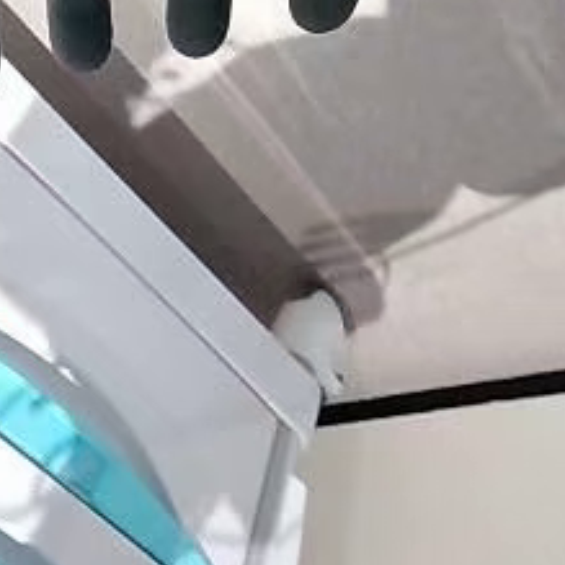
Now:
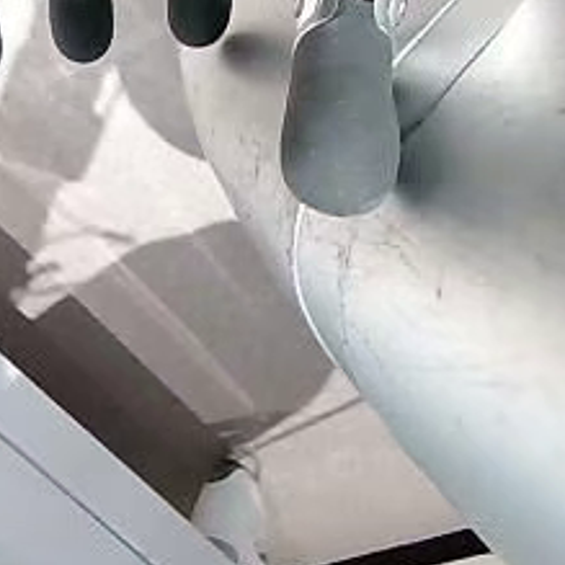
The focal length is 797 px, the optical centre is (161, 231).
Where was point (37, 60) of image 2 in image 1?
out of view
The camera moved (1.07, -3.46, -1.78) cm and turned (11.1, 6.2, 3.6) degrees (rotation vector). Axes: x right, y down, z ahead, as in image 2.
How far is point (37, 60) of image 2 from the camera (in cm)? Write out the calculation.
Same point in image 1: out of view, so can't triangulate
Depth ≈ 76.8 cm
